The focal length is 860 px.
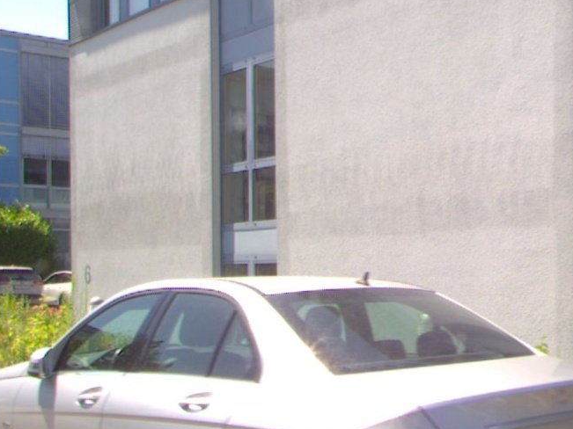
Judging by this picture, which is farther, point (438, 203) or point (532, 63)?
point (438, 203)

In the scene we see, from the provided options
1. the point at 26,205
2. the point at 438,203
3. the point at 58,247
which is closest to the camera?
the point at 438,203

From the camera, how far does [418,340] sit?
363cm

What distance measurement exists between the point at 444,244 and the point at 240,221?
5371mm

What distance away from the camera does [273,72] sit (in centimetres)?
1593

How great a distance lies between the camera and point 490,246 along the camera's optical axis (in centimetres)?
1041

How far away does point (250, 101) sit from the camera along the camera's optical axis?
1502 cm

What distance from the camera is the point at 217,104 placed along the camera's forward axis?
51.6ft

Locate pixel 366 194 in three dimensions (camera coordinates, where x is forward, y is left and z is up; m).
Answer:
(12.35, -1.16, 0.28)

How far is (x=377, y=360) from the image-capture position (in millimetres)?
3435

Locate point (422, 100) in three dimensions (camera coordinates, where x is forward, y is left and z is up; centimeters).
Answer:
(1144, -182, 147)

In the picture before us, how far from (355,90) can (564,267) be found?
14.5 feet

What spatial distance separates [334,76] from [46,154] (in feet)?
103

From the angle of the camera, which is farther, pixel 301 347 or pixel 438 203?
pixel 438 203

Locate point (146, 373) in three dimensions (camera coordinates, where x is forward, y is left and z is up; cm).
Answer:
(400, 61, -68)

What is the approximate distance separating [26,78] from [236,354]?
40.5m

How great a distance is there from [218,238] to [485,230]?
245 inches

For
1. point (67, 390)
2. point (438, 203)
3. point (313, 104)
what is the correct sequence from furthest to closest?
1. point (313, 104)
2. point (438, 203)
3. point (67, 390)

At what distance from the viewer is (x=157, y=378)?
4.05 m

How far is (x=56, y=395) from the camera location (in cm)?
471

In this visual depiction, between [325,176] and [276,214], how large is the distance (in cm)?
132

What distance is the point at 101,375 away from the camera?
4.50m

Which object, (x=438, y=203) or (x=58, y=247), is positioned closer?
(x=438, y=203)
